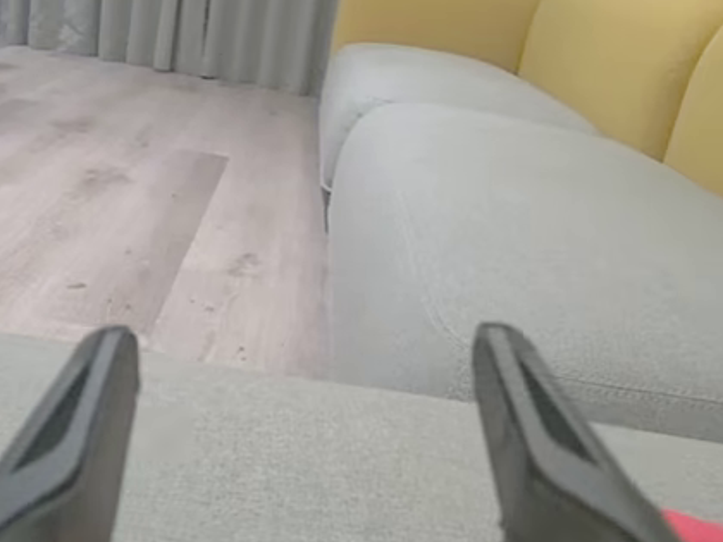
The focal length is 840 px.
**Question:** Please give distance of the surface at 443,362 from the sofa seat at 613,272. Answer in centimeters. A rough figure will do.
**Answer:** 21

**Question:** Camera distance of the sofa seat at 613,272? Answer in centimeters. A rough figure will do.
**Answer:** 75

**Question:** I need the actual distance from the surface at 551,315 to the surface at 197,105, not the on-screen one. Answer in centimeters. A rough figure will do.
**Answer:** 252

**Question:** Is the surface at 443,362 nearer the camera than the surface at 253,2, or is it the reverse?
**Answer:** surface at 443,362

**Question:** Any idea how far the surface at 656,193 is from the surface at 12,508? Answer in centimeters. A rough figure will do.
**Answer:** 116

